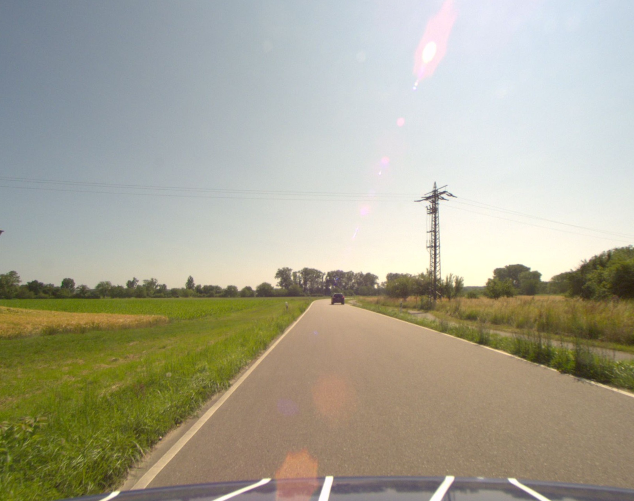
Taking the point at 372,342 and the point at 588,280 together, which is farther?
the point at 588,280

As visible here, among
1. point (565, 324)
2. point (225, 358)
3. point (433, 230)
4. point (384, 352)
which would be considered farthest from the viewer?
point (433, 230)

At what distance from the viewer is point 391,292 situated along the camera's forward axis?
63895 millimetres

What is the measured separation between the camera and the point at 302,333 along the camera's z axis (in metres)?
14.8

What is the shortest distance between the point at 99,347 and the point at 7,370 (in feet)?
12.5

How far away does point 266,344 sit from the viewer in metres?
10.6

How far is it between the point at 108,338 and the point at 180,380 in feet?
45.4

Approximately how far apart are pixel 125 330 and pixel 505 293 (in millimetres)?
55879

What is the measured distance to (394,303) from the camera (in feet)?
157

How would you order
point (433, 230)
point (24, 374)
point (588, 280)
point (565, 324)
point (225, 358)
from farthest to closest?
point (588, 280)
point (433, 230)
point (565, 324)
point (24, 374)
point (225, 358)

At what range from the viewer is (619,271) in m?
43.5

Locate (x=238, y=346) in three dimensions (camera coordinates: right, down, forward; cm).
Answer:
(-218, 271, 983)

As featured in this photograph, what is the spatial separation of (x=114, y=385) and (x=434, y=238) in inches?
1431

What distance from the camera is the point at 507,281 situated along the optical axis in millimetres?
59135

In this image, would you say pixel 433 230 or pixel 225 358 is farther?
pixel 433 230

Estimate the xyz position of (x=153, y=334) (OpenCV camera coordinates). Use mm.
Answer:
(-8963, 4670, 19559)

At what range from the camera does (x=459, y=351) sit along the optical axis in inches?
368

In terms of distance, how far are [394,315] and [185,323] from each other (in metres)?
15.0

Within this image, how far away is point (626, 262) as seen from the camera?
4344 cm

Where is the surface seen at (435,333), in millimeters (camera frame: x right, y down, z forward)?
(4801, 3343, 13838)

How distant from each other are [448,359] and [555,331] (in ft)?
25.9

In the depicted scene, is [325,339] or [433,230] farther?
[433,230]

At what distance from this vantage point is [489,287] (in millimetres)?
59609
